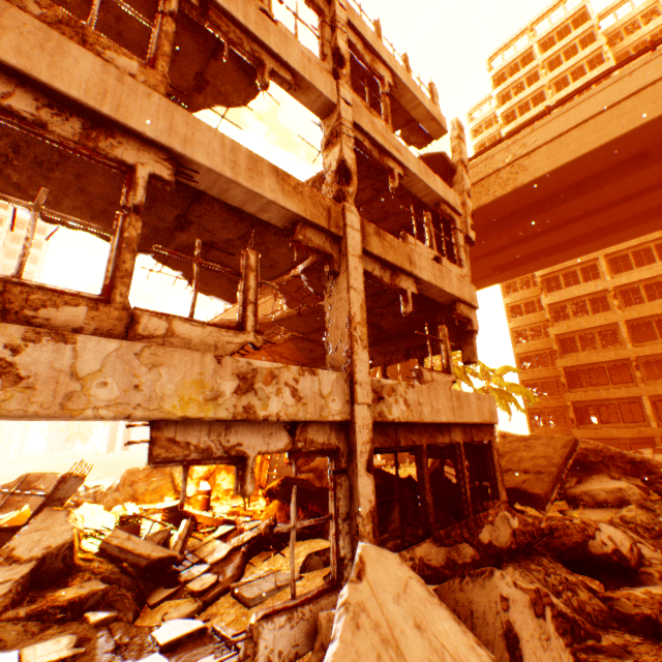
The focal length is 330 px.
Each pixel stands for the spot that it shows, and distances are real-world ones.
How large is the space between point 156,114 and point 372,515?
18.6 ft

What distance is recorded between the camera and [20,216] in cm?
5869

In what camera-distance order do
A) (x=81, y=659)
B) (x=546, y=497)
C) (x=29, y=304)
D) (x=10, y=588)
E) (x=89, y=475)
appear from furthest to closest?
1. (x=89, y=475)
2. (x=546, y=497)
3. (x=10, y=588)
4. (x=81, y=659)
5. (x=29, y=304)

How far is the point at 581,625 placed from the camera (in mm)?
3969

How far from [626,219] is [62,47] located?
29402mm

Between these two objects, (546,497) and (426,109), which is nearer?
(546,497)

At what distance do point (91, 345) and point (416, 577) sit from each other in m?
3.66

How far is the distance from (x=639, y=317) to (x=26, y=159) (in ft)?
118

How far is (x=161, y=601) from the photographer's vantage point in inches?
225

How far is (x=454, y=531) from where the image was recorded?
4980mm

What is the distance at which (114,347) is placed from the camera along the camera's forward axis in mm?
2945

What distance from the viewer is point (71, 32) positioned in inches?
137

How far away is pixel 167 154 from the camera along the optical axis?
3.86m

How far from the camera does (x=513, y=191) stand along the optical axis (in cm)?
1820

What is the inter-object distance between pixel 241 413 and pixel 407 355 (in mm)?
8177

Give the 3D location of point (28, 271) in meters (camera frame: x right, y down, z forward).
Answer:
(-52.82, -10.38, 57.78)

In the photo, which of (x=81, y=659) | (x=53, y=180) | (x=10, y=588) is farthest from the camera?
(x=10, y=588)

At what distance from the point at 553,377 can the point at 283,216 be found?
38.1m

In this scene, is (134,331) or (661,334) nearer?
(134,331)

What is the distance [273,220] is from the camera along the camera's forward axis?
511 cm

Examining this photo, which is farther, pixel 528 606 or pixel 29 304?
pixel 528 606

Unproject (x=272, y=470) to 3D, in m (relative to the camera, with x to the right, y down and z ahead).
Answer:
(-2.95, 7.02, 16.70)

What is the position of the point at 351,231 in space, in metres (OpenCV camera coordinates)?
(0.35, -1.72, 5.71)
